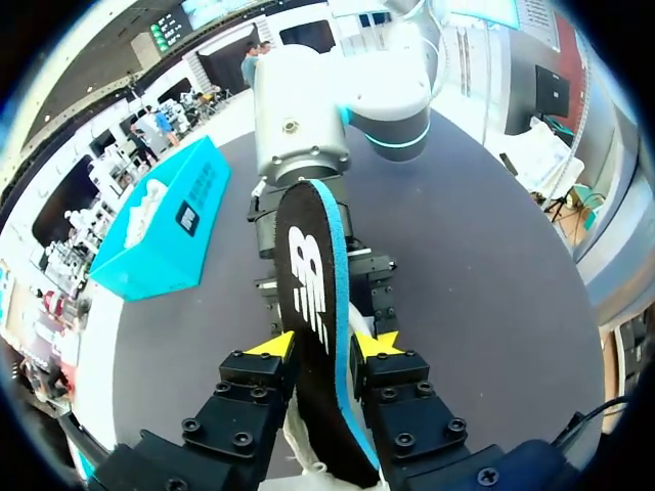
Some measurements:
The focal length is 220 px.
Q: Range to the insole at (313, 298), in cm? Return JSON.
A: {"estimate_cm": 10.7}
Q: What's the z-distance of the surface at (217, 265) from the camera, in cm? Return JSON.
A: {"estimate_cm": 35.2}
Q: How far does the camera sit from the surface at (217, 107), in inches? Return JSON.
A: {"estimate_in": 187.1}
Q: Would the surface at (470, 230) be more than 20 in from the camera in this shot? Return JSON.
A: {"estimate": false}
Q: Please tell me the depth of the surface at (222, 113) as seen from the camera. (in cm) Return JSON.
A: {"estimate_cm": 444.3}
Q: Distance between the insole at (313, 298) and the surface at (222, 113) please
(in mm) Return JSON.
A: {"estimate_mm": 6320}
